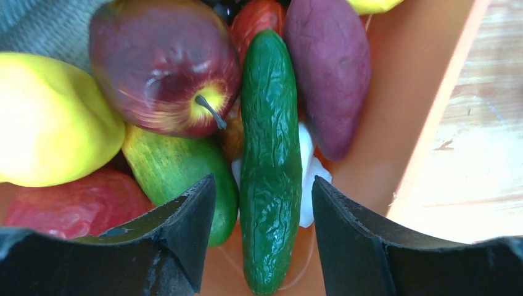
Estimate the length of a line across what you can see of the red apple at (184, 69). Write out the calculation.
Real span ≈ 7.0 cm
Opposite edges: (92, 69), (240, 69)
Span in the image = 240 - 92 = 148 px
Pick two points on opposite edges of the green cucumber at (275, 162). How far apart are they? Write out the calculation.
Real span ≈ 3.6 cm
Opposite edges: (241, 162), (301, 163)
Span in the image = √((301 - 241)² + (163 - 162)²) = 60 px
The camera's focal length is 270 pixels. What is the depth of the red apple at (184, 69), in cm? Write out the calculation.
Distance = focal length × real span / span in the image = 270 × 7.0 / 148 = 12.8 cm
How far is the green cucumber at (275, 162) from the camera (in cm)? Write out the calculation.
Distance = focal length × real span / span in the image = 270 × 3.6 / 60 = 16.2 cm
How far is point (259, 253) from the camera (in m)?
0.167
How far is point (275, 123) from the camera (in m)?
0.148
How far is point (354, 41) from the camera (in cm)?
14.1
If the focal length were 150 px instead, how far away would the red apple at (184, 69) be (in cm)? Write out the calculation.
Distance = focal length × real span / span in the image = 150 × 7.0 / 148 = 7.1 cm
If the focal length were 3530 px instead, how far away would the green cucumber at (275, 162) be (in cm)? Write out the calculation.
Distance = focal length × real span / span in the image = 3530 × 3.6 / 60 = 211.8 cm
